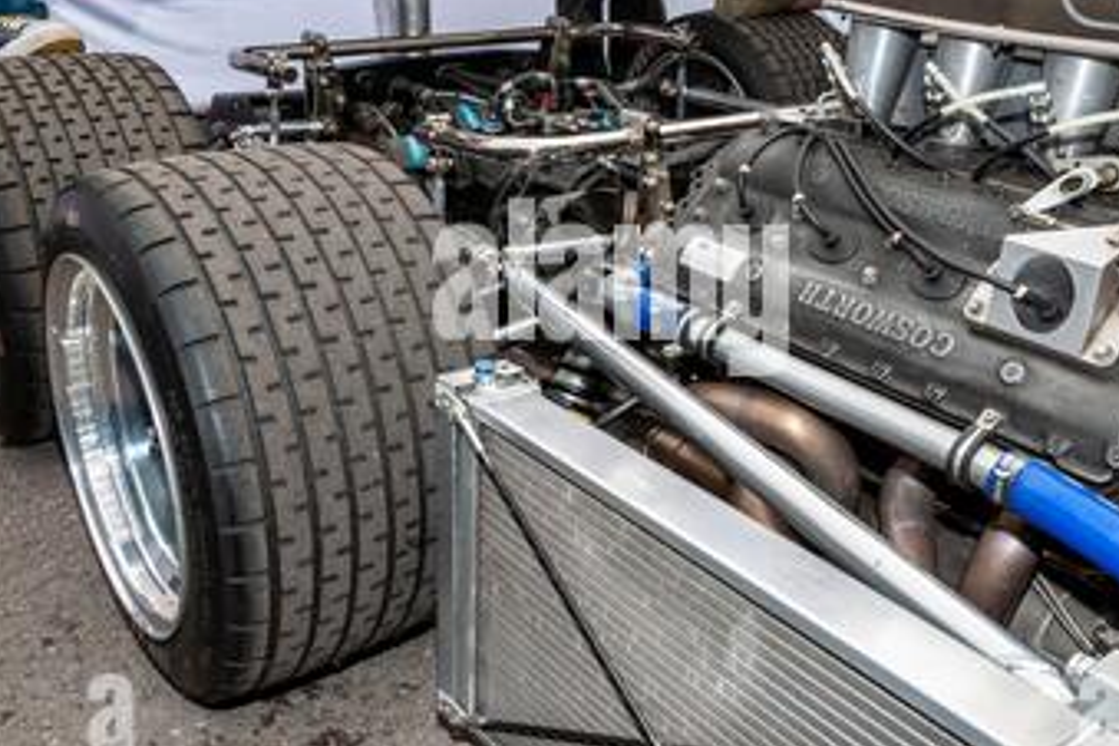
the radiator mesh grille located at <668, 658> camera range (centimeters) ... 149
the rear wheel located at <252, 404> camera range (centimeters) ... 163
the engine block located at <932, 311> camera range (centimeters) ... 169
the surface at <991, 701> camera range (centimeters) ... 125
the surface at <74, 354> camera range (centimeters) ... 198
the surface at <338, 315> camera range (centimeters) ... 170
